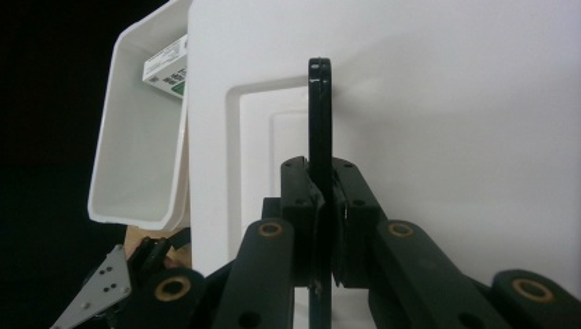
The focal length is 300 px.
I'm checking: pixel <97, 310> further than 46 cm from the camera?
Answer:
No
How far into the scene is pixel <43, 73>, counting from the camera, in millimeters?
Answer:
Around 923 mm
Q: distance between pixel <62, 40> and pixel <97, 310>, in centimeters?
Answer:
Around 99.7 cm
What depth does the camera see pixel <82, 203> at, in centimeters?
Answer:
Around 101.7 cm
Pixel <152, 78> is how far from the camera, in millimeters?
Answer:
Around 384 mm
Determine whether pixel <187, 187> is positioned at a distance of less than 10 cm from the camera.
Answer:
No
